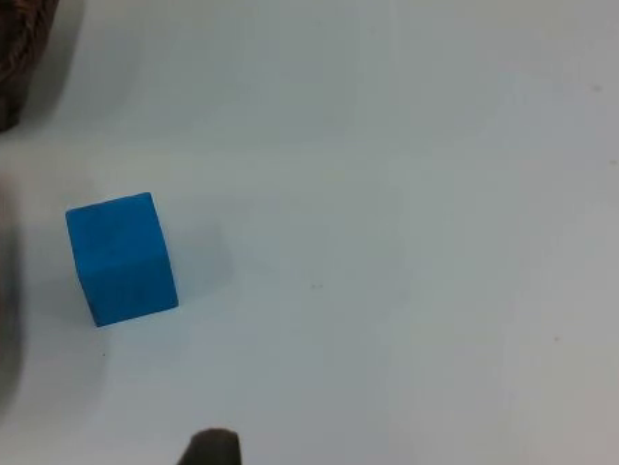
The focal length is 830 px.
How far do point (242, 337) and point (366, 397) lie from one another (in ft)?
0.26

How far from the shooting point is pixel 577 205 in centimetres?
52.9

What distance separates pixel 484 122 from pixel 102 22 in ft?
1.02

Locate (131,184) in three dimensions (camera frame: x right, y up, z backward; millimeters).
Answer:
(-117, 31, -544)

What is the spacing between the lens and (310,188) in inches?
21.27

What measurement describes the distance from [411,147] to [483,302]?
0.439 ft

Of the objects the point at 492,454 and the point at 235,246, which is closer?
the point at 492,454

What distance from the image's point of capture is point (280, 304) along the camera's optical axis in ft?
1.57

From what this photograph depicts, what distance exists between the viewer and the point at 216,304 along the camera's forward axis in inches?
18.82

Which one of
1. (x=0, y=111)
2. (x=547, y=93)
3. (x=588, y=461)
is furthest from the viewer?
(x=547, y=93)

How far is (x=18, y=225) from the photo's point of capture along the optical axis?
1.706 feet

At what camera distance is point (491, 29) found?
0.65m

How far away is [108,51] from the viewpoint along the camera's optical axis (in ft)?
2.10

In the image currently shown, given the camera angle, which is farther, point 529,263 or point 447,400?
point 529,263

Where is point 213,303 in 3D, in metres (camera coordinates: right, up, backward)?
(-0.056, -0.041, -0.479)

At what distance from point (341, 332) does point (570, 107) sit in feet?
0.82

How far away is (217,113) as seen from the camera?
0.59 metres

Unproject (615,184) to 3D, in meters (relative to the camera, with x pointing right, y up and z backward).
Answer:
(0.194, 0.030, -0.540)

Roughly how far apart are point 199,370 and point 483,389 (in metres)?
0.15

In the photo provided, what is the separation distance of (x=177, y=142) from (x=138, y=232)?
0.445ft

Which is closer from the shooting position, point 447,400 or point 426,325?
point 447,400

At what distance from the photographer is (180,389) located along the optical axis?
440 millimetres

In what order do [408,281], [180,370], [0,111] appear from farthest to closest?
[0,111] > [408,281] > [180,370]
